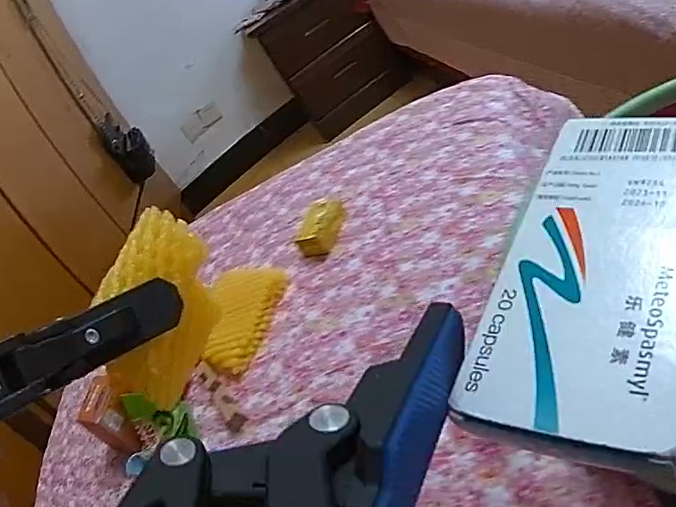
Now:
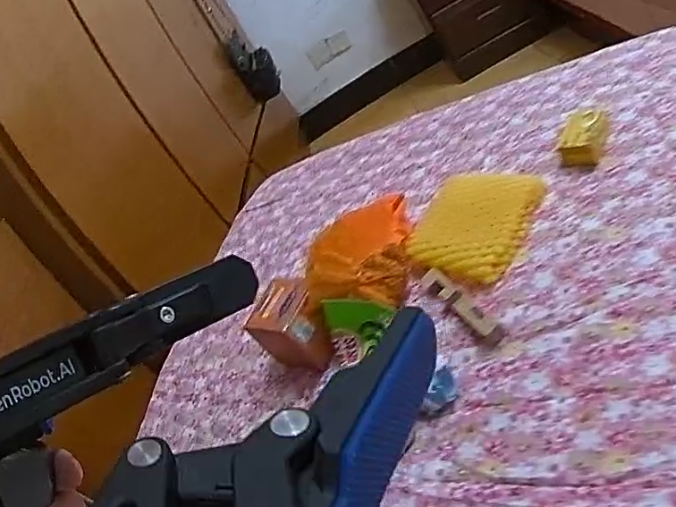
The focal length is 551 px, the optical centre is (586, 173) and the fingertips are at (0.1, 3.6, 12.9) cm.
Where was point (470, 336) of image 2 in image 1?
[223, 421]
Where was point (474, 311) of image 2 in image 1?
[224, 399]
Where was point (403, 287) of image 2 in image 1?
[184, 378]
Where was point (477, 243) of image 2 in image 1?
[228, 337]
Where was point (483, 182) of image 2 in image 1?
[241, 277]
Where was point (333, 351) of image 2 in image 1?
[138, 437]
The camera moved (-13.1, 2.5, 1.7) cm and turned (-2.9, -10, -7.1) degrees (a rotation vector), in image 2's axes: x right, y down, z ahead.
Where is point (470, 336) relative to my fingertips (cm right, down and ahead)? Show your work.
In image 1: (223, 421)
Lens distortion: too large to triangulate
Estimated depth ~ 29.5 cm
Right of the camera ~ -6.5 cm
Down from the camera ~ 9.1 cm
From the fingertips = (right, down, depth) - fingertips = (-6.5, 9.1, 29.5) - (0.1, 3.6, 12.9) = (-6.6, 5.5, 16.6) cm
Between the fingers? no
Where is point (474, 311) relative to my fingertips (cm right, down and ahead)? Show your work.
In image 1: (224, 399)
Lens distortion: too large to triangulate
Estimated depth ~ 29.8 cm
Right of the camera ~ -6.3 cm
Down from the camera ~ 7.7 cm
From the fingertips = (right, down, depth) - fingertips = (-6.3, 7.7, 29.8) - (0.1, 3.6, 12.9) = (-6.4, 4.1, 16.9) cm
Between the fingers? no
